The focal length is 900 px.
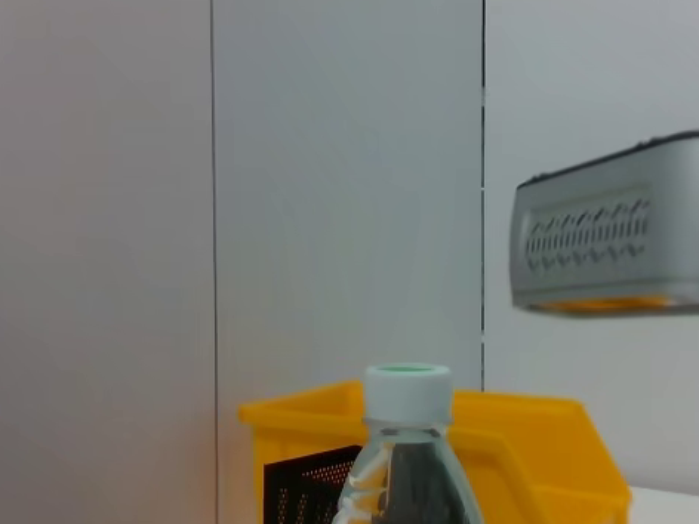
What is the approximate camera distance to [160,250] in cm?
60.6

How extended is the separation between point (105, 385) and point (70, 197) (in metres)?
0.12

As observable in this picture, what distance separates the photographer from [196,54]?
638 mm

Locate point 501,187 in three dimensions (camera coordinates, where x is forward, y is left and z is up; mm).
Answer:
(975, -163, 81)

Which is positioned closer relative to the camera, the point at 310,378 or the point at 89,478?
the point at 89,478

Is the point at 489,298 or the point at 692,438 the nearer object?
the point at 692,438

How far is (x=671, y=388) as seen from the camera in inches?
34.58

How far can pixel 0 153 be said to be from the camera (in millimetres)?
511

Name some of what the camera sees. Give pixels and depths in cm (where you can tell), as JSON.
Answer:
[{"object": "holder", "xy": [301, 523], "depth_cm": 45.3}, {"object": "can", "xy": [536, 478]}]

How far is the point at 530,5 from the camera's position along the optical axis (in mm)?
957

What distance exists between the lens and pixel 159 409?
60.3 centimetres

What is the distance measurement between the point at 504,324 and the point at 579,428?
0.37 metres

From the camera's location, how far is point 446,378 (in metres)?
0.32

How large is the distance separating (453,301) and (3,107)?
53.3 cm

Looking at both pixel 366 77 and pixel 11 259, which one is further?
pixel 366 77

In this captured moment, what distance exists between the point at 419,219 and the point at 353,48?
18.1cm

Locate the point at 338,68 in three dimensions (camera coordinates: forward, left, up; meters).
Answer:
(0.776, 0.009, 0.165)

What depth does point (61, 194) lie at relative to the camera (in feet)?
1.78
